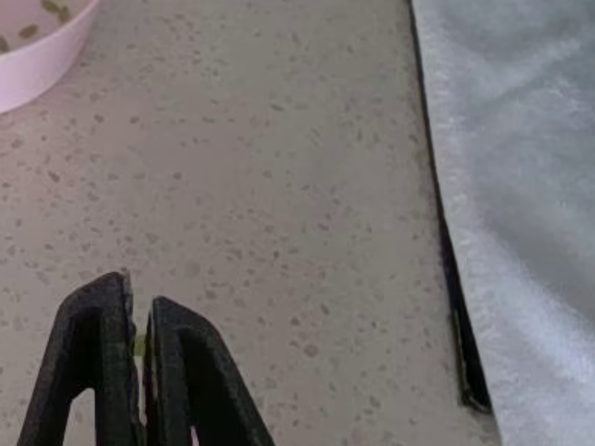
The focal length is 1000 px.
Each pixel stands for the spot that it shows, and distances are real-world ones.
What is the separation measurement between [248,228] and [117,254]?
0.05 metres

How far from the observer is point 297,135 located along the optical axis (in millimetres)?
386

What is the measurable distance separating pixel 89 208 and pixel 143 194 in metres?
0.02

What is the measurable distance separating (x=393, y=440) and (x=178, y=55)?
16.7cm

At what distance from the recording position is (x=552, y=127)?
0.40m

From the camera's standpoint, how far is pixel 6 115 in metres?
0.36

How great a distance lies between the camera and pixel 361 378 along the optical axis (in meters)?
0.34

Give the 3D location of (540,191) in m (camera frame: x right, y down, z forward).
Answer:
(0.079, -0.009, 0.379)

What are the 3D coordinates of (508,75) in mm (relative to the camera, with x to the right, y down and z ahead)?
(73, -52, 407)

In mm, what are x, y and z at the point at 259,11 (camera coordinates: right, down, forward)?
(-17, -83, 416)

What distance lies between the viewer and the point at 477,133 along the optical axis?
0.39 metres

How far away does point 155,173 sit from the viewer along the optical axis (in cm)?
36.1

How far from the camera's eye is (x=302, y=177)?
1.231 ft

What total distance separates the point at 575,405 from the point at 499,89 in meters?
0.12

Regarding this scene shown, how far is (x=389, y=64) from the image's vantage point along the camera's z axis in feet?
1.36

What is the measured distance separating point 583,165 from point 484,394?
0.311 feet

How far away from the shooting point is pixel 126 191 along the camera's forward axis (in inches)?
13.93
